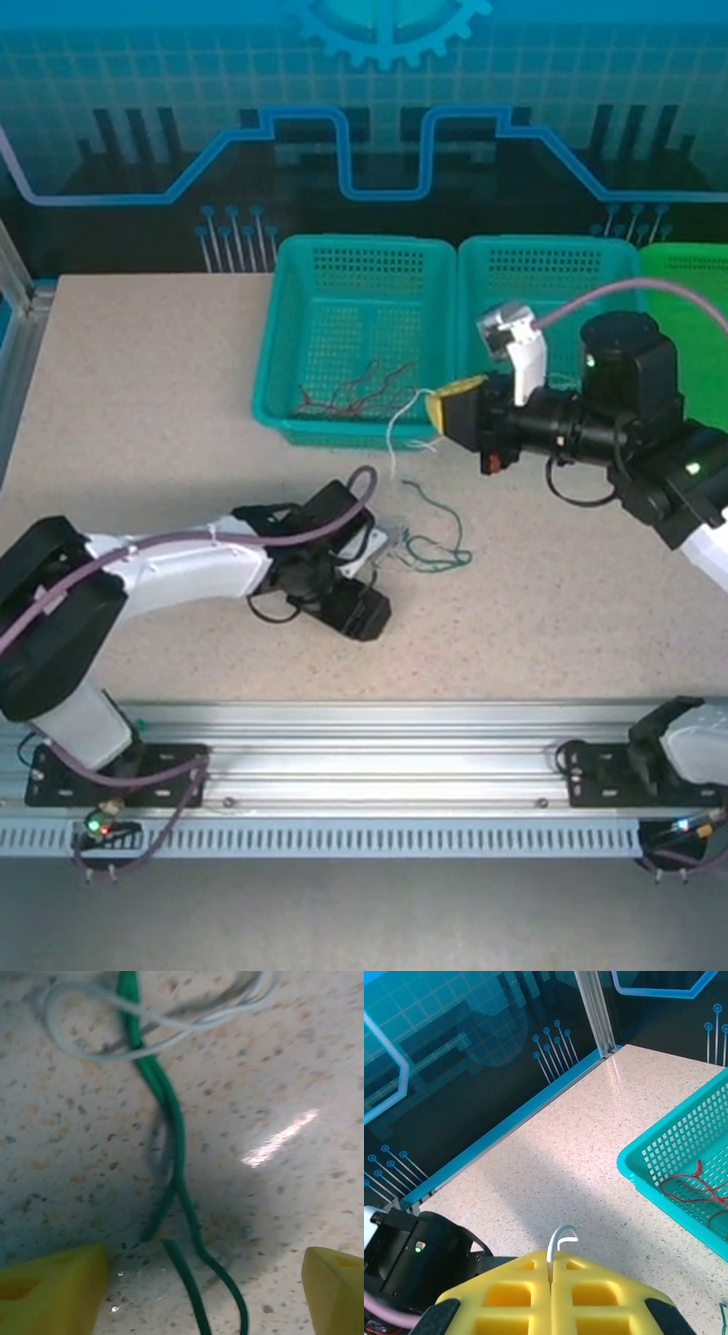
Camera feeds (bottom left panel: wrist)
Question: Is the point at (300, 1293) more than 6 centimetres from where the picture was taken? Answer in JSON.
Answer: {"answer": true}

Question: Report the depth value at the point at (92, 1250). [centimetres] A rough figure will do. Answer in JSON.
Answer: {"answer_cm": 9}

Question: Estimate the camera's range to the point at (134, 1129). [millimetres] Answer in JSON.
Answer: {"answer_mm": 90}

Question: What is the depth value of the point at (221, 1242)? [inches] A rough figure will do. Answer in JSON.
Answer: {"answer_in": 4}

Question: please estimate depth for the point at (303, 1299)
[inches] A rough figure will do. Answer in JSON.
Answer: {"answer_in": 5}

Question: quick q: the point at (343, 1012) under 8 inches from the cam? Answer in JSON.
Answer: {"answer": true}

